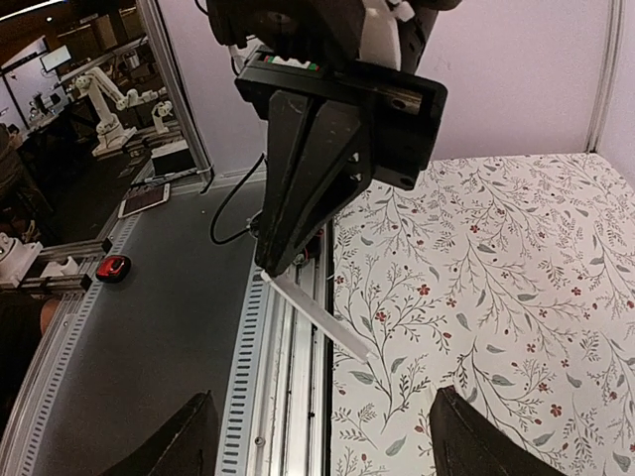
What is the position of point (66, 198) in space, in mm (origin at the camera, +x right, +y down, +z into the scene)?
(-2678, -399, 2901)

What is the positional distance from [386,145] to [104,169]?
393.5 centimetres

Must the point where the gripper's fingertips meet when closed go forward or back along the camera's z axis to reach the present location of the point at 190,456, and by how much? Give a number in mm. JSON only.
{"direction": "back", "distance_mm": 20}

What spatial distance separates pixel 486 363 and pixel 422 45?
372 millimetres

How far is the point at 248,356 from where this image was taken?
441 millimetres

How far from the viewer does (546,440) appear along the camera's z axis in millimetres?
279

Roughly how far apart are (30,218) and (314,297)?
3098 millimetres

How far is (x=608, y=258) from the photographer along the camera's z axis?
1.425 ft

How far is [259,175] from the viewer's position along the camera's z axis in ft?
2.576

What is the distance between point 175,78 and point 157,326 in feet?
1.644

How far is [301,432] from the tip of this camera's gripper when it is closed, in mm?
317

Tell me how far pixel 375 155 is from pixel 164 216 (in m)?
0.683

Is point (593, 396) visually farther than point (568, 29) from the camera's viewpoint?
No

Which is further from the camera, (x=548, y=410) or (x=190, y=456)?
(x=548, y=410)

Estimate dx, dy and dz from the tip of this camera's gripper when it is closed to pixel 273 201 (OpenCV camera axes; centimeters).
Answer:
(-2.1, -6.7, 5.0)

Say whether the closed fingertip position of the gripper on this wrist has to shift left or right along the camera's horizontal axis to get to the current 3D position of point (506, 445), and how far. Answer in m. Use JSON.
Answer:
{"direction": "right", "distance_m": 0.040}

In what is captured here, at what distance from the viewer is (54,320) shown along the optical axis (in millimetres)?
545

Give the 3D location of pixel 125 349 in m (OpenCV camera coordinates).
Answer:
(-0.318, 0.186, 0.474)

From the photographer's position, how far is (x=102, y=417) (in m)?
0.385

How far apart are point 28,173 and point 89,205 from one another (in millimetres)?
869

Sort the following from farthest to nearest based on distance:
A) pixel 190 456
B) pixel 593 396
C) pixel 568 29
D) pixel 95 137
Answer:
pixel 95 137, pixel 568 29, pixel 593 396, pixel 190 456

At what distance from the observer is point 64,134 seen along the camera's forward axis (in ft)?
9.728

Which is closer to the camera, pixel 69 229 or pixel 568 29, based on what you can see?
pixel 568 29

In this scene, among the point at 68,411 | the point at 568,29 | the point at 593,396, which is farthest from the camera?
the point at 568,29

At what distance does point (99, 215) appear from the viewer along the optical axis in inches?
96.87

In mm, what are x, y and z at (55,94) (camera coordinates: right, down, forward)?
(-3071, -1649, 2869)

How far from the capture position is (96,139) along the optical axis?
11.256ft
